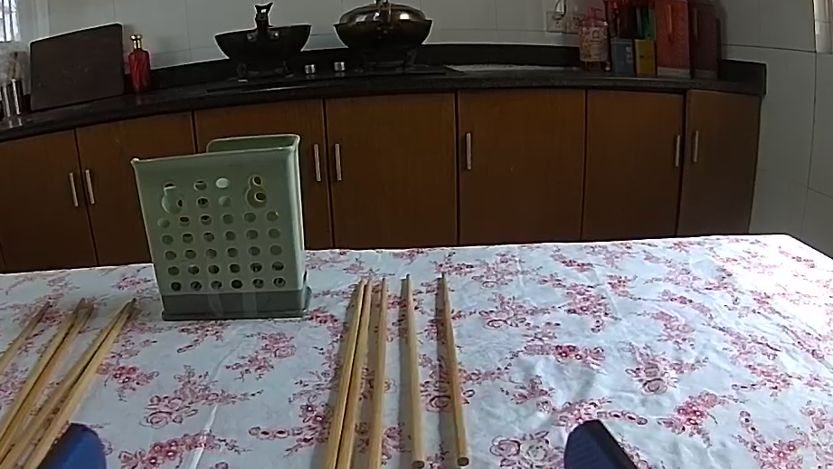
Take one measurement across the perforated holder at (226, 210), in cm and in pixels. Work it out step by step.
Real size ~ 13.0 cm
Edges: (147, 234), (302, 224)
Apparent size = sqrt((302 - 147)**2 + (234 - 224)**2) = 155 px
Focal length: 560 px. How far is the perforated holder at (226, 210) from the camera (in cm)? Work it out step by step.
Depth = focal length * real size / apparent size = 560 * 13.0 / 155 = 47.0 cm
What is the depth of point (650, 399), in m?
0.319
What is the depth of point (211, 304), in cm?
47.1
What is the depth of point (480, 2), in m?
1.933
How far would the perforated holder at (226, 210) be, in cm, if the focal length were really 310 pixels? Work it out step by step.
Depth = focal length * real size / apparent size = 310 * 13.0 / 155 = 26.0 cm
